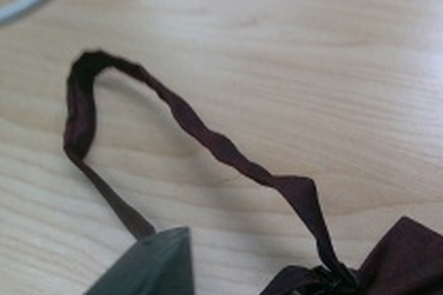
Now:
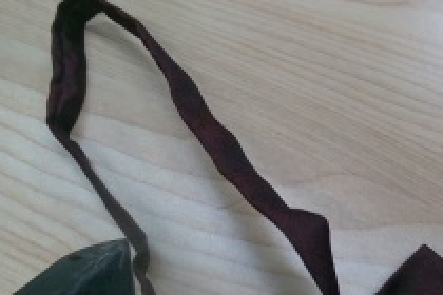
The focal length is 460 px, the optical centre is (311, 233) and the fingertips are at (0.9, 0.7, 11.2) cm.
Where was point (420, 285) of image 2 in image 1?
[405, 248]
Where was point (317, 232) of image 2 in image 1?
[305, 189]
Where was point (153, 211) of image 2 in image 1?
[159, 215]
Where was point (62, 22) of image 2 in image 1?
[75, 77]
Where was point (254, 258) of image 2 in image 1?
[252, 245]
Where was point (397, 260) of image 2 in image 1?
[381, 234]
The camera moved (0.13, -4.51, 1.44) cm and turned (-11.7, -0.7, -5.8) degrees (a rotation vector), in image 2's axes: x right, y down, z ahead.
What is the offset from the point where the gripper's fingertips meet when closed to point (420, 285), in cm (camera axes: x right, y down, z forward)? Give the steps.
In image 1: (405, 248)
Lens distortion: small
Without the rotation = (405, 248) rotated by (11.7, 0.7, 5.8) degrees = (415, 163)
Parallax in y = 163 − 285 = -122 px
Pixels from centre = 163 − 233 = -70 px
Depth = (focal length × move down − pixels from centre × move ahead) / parallax = (460 × (-4.51) − (-70) × 1.44) / (-122) = (-2074.6 − (-100.8)) / (-122) = -1973.8 / (-122) = 16.2 cm
Right of the camera = (x − centre x) × depth / focal length = (420 − 311) × 16.2 / 460 = 3.8 cm
Down from the camera = (y − centre y) × depth / focal length = (285 − 233) × 16.2 / 460 = 1.8 cm
From the fingertips = (right, down, depth) − fingertips = (3.8, 1.8, 16.2) − (0.9, 0.7, 11.2) = (2.9, 1.1, 5.0) cm
Would closing now pinch that exact spot? no
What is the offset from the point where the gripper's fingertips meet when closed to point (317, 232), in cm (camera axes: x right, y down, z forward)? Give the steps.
In image 1: (305, 189)
Lens distortion: small
Without the rotation = (305, 189) rotated by (11.7, 0.7, 5.8) degrees = (320, 91)
Parallax in y = 91 − 232 = -141 px
Pixels from centre = 91 − 233 = -142 px
Depth = (focal length × move down − pixels from centre × move ahead) / parallax = (460 × (-4.51) − (-142) × 1.44) / (-141) = (-2074.6 − (-204.48)) / (-141) = -1870.12 / (-141) = 13.3 cm
Right of the camera = (x − centre x) × depth / focal length = (317 − 311) × 13.3 / 460 = 0.2 cm
Down from the camera = (y − centre y) × depth / focal length = (232 − 233) × 13.3 / 460 = 0.0 cm
From the fingertips = (right, down, depth) − fingertips = (0.2, 0.0, 13.3) − (0.9, 0.7, 11.2) = (-0.7, -0.7, 2.1) cm
Would closing now pinch that exact spot? no
